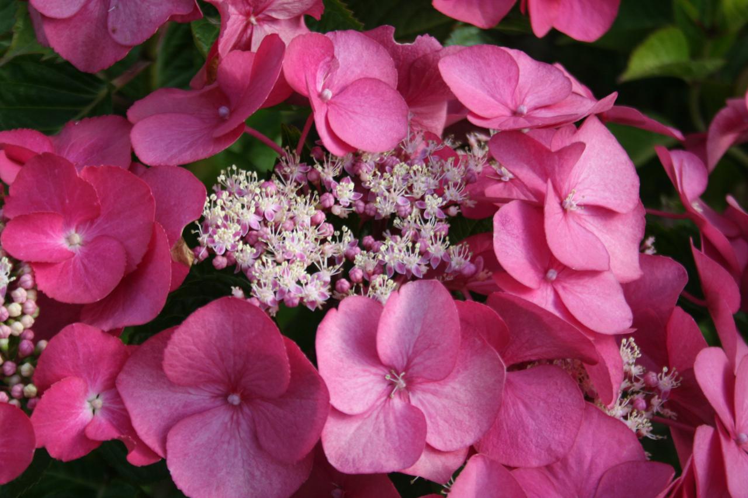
The distance from the green leaf at (667,58) to the pink petal at (461,396) is two hundred nine millimetres.
Taking depth into account, the deep pink sterile floret at (405,380) and the magenta flower at (227,402) are forty-three millimetres apart.
The photo places the green leaf at (667,58) at a depth of four hundred forty-four millimetres.
The distance between the lens and the pink petal at (461,396) is two hundred eighty-six millimetres.
Pixel (148,294) is at a depth of two hundred ninety-one millimetres.
The camera sees the cluster of buds at (325,194) at a depth of three hundred thirteen millimetres.
